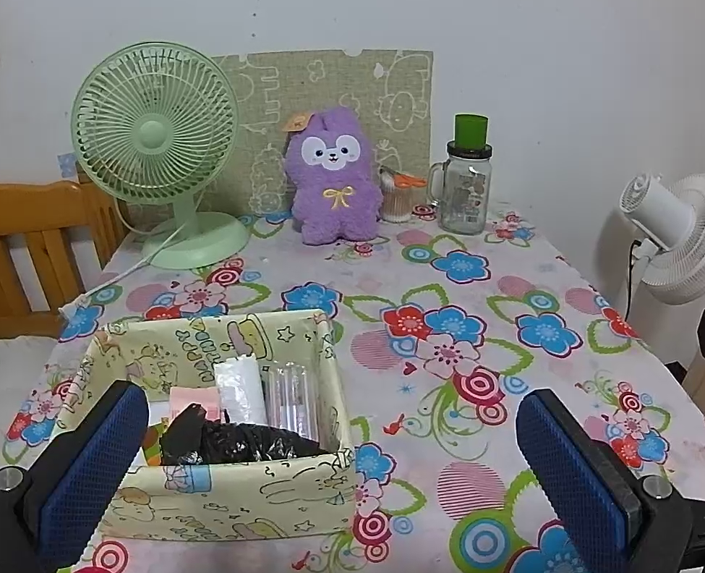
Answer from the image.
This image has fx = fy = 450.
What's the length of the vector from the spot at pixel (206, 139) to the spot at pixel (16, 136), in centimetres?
46.7 cm
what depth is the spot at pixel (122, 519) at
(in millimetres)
240 mm
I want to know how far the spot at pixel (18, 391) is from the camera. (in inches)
18.9 in
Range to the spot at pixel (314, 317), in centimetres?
36.1 cm
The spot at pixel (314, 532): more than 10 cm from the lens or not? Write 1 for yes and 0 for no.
1
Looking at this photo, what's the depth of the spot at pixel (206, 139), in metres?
0.510 m
